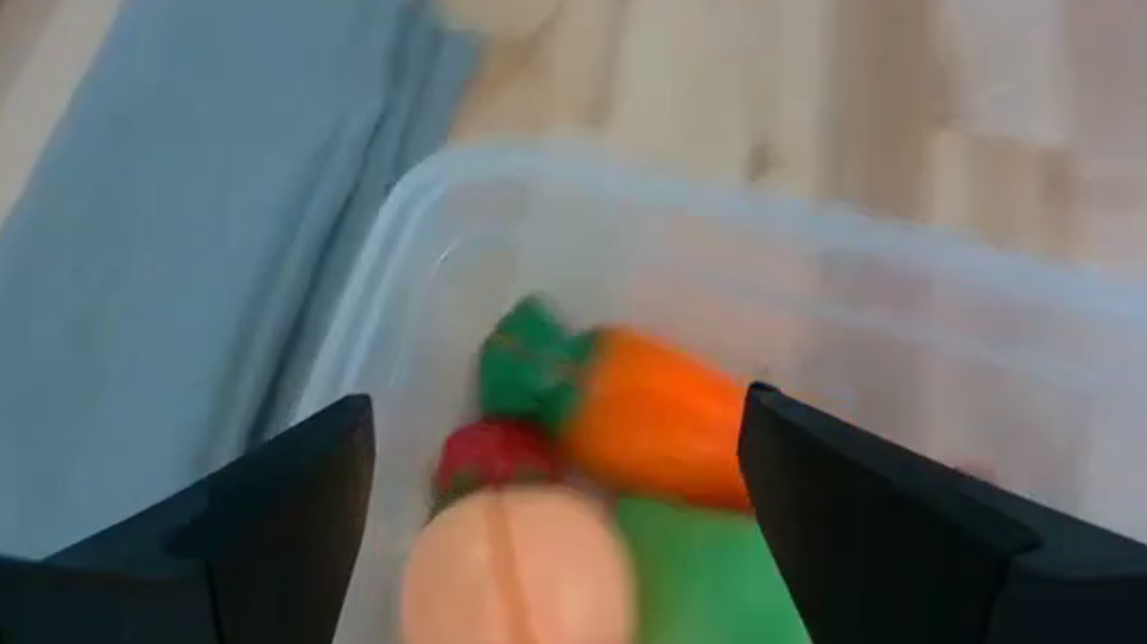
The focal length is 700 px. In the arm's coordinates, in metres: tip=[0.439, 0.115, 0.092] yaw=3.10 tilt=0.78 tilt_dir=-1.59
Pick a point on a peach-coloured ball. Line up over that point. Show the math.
Peach-coloured ball: pixel (516, 591)
Going straight down, the gripper lands at: (539, 480)
Error right in the picture ≈ -0.006 m
Error up in the picture ≈ -0.023 m
Picture right, in the arm's axes = (cos(yaw), sin(yaw)) = (cos(3.10), sin(3.10)) = (-0.999, 0.042)
Picture up, in the arm's axes = (-sin(yaw), cos(yaw)) = (-0.042, -0.999)
Move = error right * picture right + error up * picture up = -0.006 * (-0.999, 0.042) + (-0.023) * (-0.042, -0.999) = (0.007, 0.023) m
Target = tip + move = (0.439, 0.115) + (0.007, 0.023) = (0.446, 0.138) m
Length of the move = sqrt(0.007^2 + 0.023^2) = 0.024 m
Lined up already (within 0.02 m)? 0.024 >= 0.02, so no
